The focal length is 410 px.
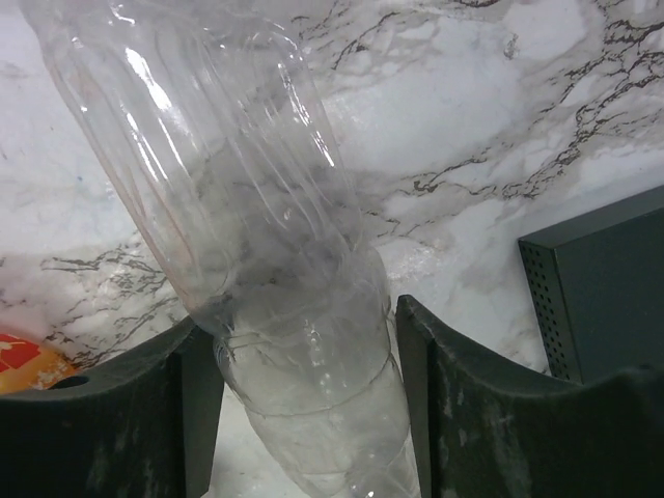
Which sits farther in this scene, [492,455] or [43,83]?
[43,83]

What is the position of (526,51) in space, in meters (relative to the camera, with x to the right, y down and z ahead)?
(0.073, -0.077, 0.154)

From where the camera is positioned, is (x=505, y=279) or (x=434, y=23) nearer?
(x=434, y=23)

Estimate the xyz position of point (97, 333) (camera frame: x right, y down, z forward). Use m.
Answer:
(-0.094, 0.032, 0.160)

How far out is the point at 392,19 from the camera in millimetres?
148

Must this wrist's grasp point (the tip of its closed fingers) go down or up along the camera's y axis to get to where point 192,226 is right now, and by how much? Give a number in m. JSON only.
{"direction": "up", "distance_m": 0.029}

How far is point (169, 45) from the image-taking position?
0.141 m

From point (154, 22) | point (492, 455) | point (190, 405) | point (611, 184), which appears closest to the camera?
point (492, 455)

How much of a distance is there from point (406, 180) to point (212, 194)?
0.074 metres

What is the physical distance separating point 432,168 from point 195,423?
0.394ft

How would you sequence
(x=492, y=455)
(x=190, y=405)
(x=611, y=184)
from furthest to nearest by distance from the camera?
(x=611, y=184), (x=190, y=405), (x=492, y=455)

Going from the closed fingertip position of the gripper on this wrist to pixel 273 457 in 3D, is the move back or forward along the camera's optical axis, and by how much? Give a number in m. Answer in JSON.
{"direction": "forward", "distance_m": 0.025}

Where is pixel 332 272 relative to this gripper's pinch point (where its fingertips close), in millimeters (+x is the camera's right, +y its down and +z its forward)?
(5, -12, 7)

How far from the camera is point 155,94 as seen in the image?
143 millimetres

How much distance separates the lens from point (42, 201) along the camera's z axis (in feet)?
0.490

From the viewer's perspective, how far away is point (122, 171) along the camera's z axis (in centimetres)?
14.8

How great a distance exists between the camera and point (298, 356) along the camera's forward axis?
5.83 inches

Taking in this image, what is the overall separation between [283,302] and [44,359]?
0.301ft

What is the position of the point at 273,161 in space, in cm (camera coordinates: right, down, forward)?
(-2.3, -3.4, 15.2)

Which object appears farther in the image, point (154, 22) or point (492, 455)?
point (154, 22)

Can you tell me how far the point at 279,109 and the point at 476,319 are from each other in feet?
0.382

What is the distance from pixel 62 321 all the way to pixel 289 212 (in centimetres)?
9.9

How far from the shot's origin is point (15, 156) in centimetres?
14.6

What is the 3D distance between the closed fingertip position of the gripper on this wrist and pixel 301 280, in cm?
1.1

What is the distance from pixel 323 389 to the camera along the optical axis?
0.152 meters

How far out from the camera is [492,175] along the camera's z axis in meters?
0.161

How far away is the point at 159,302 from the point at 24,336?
5.4cm
